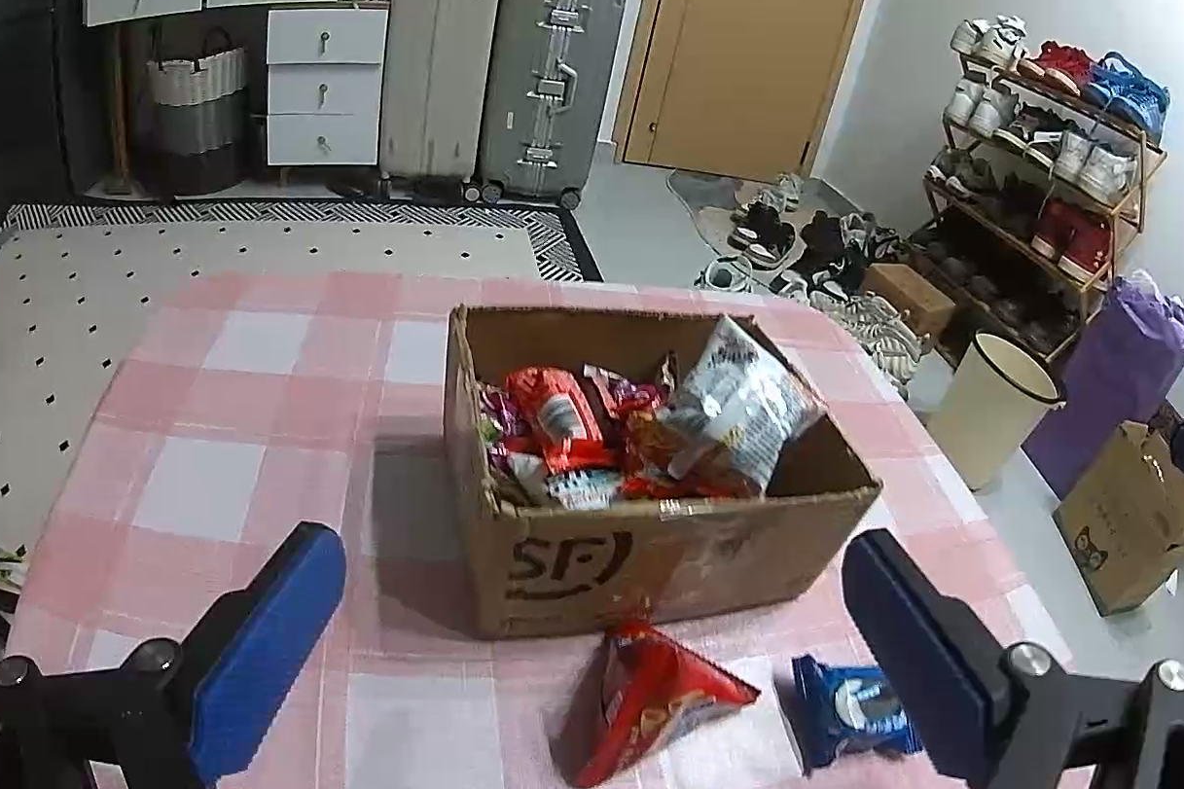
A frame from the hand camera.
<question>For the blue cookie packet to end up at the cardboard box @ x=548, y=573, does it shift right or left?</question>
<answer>left</answer>
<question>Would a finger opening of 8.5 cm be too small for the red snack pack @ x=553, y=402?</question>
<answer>no</answer>
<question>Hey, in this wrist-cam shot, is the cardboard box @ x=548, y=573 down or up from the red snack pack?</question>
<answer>down</answer>
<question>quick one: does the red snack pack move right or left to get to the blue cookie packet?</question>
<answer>right</answer>
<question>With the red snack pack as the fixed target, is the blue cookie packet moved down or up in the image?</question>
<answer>up</answer>
